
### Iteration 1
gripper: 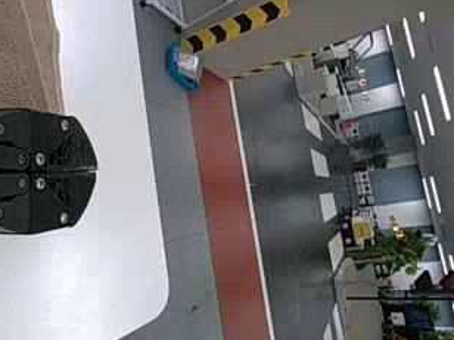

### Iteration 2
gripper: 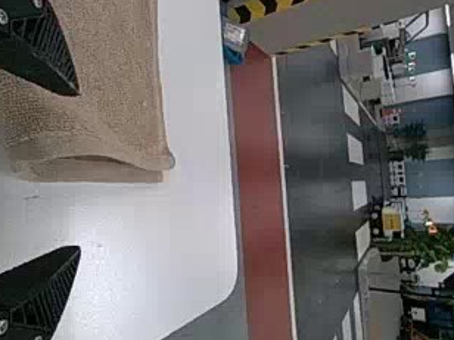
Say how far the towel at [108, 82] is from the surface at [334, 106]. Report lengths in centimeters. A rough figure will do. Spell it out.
Five hundred sixty-one centimetres.
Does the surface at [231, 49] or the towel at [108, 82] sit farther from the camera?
The surface at [231, 49].
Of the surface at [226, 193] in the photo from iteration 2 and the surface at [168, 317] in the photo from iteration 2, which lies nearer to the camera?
The surface at [168, 317] in the photo from iteration 2.
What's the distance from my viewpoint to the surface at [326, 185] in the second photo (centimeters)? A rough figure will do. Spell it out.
Four hundred forty-eight centimetres.
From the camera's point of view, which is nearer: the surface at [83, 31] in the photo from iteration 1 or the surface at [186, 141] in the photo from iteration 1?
The surface at [83, 31] in the photo from iteration 1.
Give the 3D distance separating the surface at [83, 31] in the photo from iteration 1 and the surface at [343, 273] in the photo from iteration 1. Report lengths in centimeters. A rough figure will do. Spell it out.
Seven hundred thirty-eight centimetres.
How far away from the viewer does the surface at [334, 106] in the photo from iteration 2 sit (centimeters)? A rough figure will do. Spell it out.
Five hundred forty-six centimetres.
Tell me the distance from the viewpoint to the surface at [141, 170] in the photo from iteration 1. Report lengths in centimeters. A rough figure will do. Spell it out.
Forty-four centimetres.
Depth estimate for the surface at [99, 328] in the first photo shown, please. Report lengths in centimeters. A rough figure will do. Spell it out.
Thirty-two centimetres.
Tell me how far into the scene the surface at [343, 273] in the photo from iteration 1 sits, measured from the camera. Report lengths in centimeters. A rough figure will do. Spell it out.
Six hundred eighty-eight centimetres.
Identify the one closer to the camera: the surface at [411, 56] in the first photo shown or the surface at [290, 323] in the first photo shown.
The surface at [290, 323] in the first photo shown.
